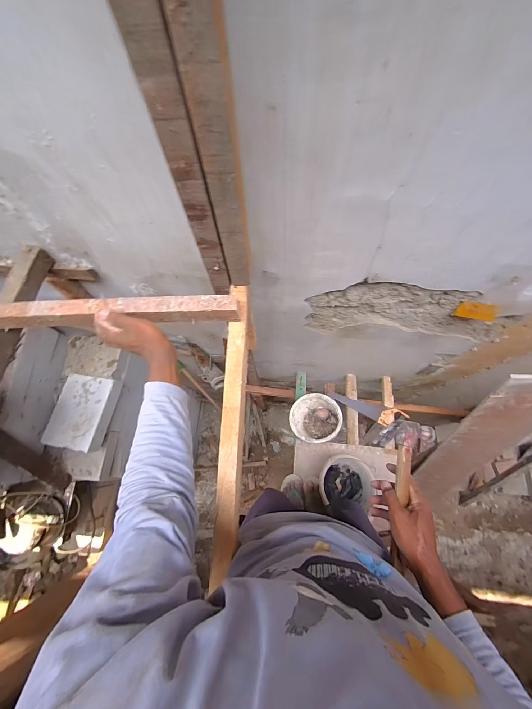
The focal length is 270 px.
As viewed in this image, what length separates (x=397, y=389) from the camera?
181.9cm

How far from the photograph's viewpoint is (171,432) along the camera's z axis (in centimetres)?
42.5

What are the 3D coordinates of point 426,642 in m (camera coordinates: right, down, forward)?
(0.136, 0.243, 0.233)

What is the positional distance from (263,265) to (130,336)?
373 millimetres

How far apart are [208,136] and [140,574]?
17.94 inches

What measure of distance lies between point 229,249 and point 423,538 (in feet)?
1.90

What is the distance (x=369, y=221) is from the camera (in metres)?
0.55

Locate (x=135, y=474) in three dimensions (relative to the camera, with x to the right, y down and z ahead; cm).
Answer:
(-18.5, 16.9, 39.0)

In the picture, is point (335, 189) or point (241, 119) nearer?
point (241, 119)

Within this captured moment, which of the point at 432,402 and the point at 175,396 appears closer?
the point at 175,396

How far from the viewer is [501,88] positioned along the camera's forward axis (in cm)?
33.5

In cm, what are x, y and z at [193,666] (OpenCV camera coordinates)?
(-4.7, 20.1, 17.9)

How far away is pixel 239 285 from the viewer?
1.987 feet

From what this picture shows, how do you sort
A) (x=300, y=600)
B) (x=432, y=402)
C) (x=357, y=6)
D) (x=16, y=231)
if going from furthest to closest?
(x=432, y=402) > (x=16, y=231) > (x=357, y=6) > (x=300, y=600)

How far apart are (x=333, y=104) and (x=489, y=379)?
1.46 meters

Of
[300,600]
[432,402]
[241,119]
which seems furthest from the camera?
[432,402]

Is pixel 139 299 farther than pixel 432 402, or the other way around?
pixel 432 402

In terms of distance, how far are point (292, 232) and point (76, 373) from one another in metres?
1.13

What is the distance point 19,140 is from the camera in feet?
1.46

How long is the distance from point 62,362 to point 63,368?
32 mm

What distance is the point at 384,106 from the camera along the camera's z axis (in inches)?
14.24

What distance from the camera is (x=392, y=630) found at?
0.796 feet

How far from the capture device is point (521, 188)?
0.47 metres
